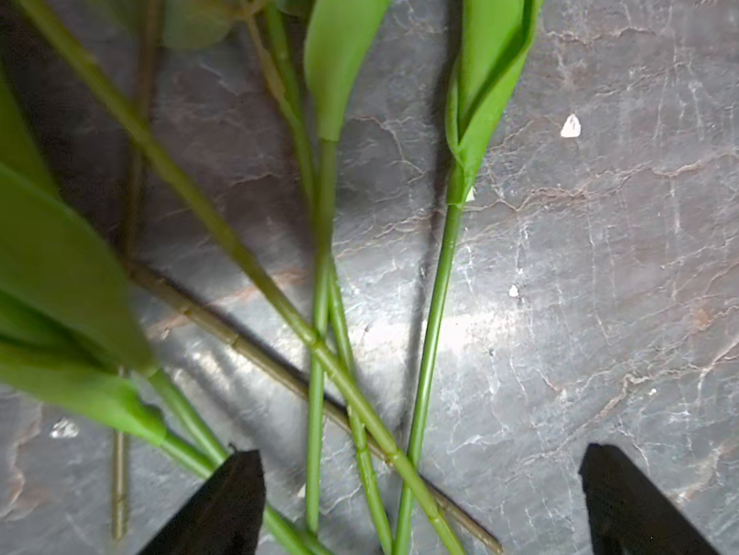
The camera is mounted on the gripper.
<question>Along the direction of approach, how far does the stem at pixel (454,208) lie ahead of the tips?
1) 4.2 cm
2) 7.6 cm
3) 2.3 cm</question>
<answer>2</answer>
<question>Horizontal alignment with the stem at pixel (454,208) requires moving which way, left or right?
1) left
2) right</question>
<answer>2</answer>
